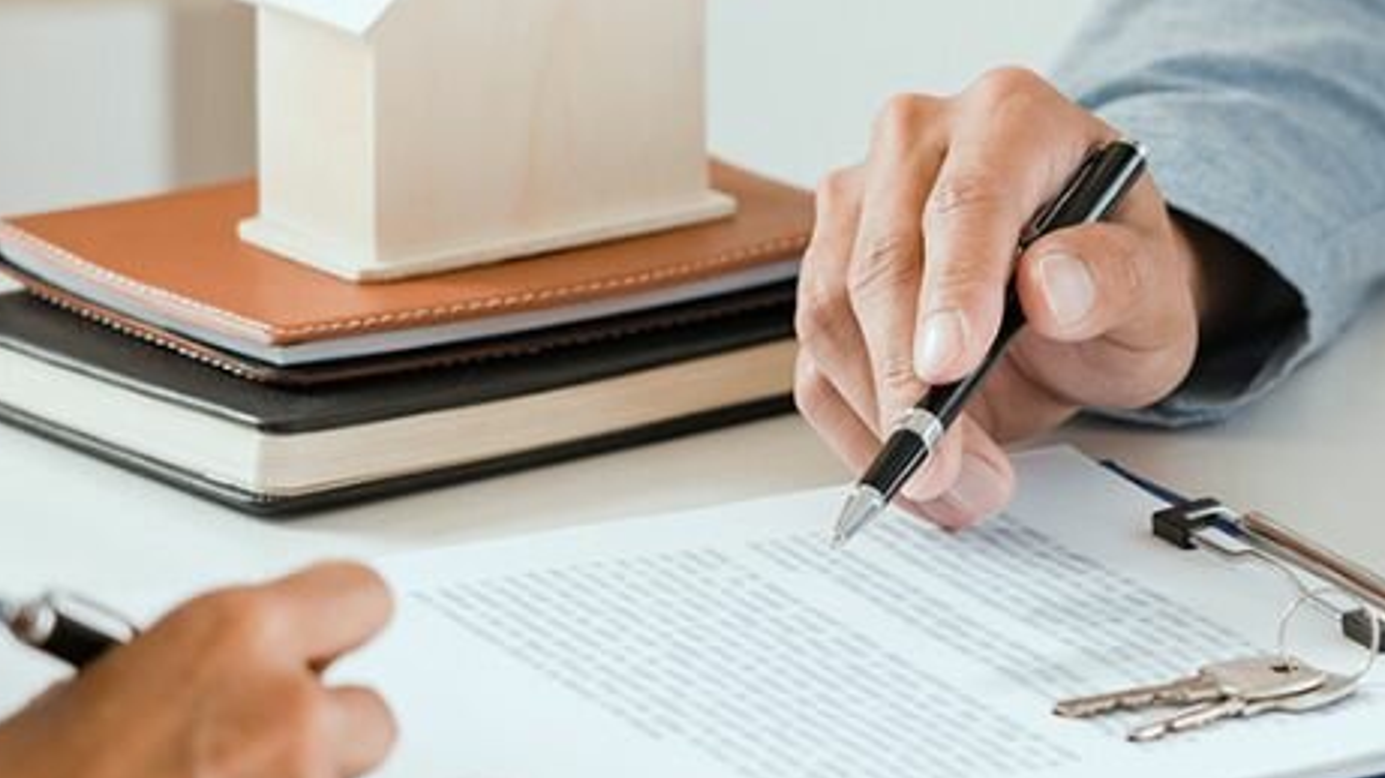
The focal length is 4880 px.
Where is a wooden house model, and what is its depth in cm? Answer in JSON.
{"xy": [476, 49], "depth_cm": 129.7}
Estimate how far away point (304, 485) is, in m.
1.231
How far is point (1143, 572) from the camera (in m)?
1.177
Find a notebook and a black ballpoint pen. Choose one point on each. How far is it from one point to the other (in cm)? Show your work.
Notebook: pixel (347, 319), depth ≈ 124.8 cm
Black ballpoint pen: pixel (956, 395), depth ≈ 119.6 cm
Difference across the image ≈ 16.0 cm
Depth difference = 124.8 − 119.6 = 5.2 cm
Straight-line distance = √(difference across the image² + depth difference²) = √(16.0² + 5.2²) = 16.8 cm
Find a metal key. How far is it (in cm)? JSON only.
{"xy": [1203, 686], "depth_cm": 109.5}
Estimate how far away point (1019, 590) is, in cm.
116.2
